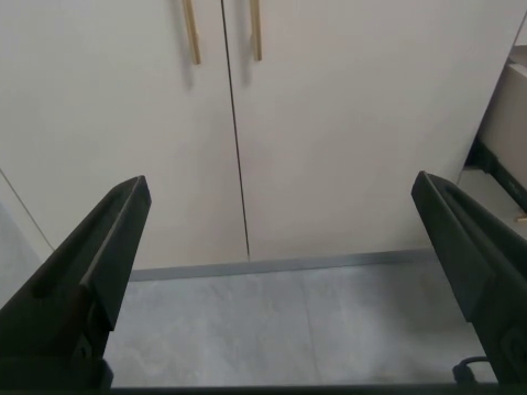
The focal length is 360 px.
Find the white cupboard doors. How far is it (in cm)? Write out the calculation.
Pixel: (346, 111)
Edges: (238, 129), (476, 129)
Apparent size = 476 - 238 = 238 px
Physical size ≈ 40.0 cm
Depth = focal length · physical size / apparent size = 360 · 40.0 / 238 = 60.5 cm
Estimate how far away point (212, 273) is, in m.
0.880
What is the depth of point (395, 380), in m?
0.702
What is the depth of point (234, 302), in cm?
83.5
